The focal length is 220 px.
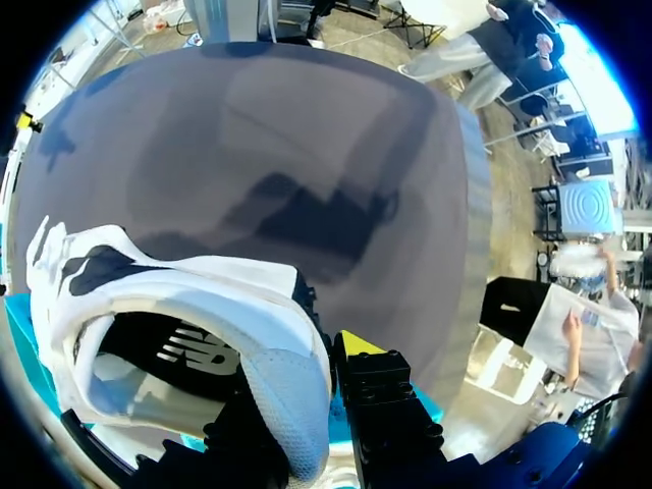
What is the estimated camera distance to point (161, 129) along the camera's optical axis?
245 mm

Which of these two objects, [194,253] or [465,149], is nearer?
[194,253]

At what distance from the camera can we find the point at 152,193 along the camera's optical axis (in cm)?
25.0

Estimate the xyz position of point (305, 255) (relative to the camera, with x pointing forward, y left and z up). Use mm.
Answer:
(310, 28, -8)

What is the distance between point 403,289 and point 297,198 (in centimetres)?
23.2

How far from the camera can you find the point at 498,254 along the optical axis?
1501 millimetres

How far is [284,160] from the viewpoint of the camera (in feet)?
0.980

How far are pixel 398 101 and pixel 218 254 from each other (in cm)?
43.7

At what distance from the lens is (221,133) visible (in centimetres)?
27.3

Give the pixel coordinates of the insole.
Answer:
[189, 358]

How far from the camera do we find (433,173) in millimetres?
364

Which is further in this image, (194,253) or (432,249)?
(432,249)

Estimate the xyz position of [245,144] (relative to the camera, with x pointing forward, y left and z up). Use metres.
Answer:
(0.283, 0.120, 0.160)

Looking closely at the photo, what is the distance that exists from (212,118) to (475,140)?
23.33 inches

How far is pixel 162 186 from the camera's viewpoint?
0.833 feet

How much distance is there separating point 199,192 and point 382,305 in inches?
13.35

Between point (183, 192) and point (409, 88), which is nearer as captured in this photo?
point (183, 192)

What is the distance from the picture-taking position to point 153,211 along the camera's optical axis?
252mm
